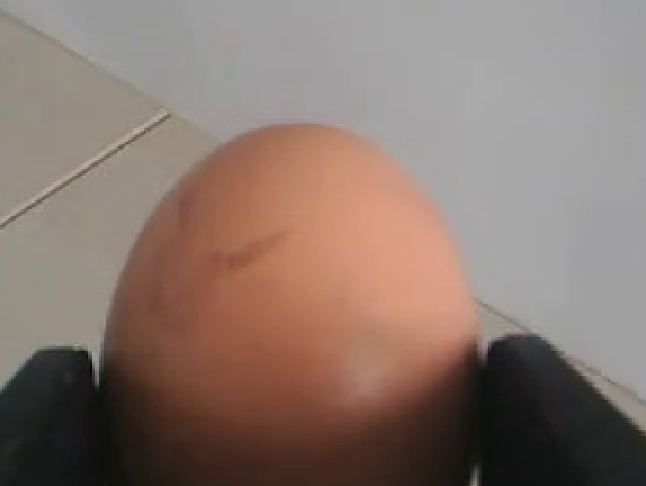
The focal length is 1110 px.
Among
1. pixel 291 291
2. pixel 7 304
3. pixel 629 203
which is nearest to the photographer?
pixel 291 291

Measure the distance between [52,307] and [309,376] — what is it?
711mm

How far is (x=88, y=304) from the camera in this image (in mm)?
788

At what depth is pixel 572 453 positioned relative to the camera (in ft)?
0.308

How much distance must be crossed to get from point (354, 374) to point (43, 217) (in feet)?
2.546

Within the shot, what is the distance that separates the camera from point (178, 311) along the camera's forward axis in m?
0.107

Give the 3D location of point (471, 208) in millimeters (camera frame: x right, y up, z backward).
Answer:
(90, 22, -682)

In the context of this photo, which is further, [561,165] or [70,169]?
[70,169]

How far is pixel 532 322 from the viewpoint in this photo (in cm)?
71.7

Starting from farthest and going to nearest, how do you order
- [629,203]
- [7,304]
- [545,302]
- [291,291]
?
1. [7,304]
2. [545,302]
3. [629,203]
4. [291,291]

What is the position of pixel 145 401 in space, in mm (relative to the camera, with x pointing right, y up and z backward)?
(-17, -15, -109)

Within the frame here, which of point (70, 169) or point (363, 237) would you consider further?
point (70, 169)

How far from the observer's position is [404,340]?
108 millimetres

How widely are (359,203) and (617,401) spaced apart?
2.025 feet

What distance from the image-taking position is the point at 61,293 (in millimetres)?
796

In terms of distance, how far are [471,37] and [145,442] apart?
0.494 metres

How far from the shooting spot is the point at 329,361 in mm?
105

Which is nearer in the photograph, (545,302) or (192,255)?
(192,255)

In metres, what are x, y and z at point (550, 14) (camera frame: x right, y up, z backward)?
(0.108, 0.109, -0.525)

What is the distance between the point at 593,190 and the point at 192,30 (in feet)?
1.084

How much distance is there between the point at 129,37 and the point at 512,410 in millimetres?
798

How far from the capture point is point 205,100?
2.753ft

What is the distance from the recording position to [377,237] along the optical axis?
0.363 feet
